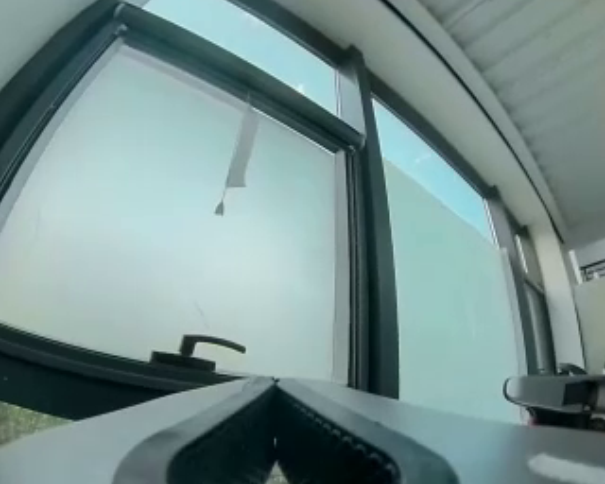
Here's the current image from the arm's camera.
[request] Measure the straight-line distance from the surface at <99, 93> to the surface at <146, 337>.
[reply] The segment joining the surface at <99, 93> and the surface at <146, 337> has a length of 54 cm.
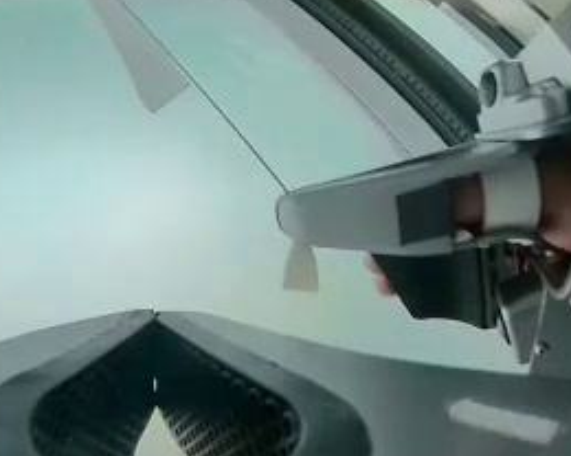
[request] Measure the straight-line distance from the surface at <365, 5> to the surface at <288, 215>.
[reply] The segment joining the surface at <365, 5> and the surface at <288, 215> has a length of 51 cm.
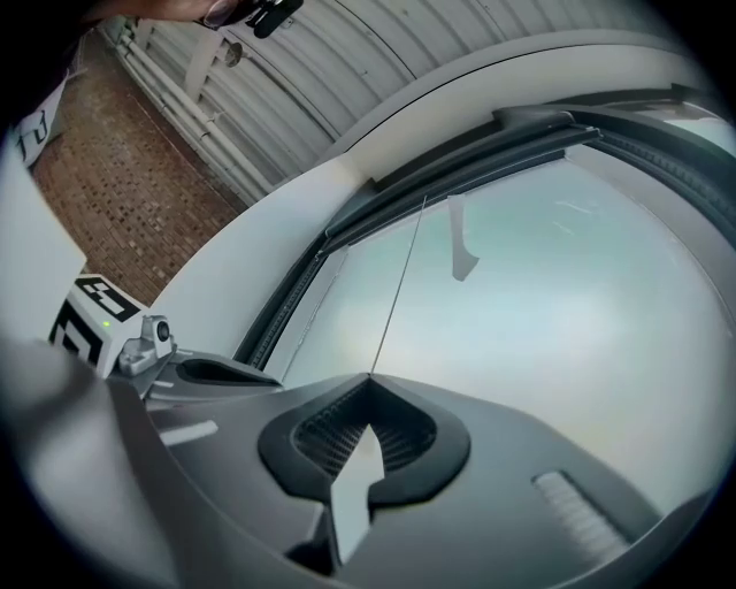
[request] Measure the straight-line distance from the surface at <405, 358> to the surface at <454, 200>.
[reply] The segment joining the surface at <405, 358> and the surface at <454, 200> has a length of 40 cm.
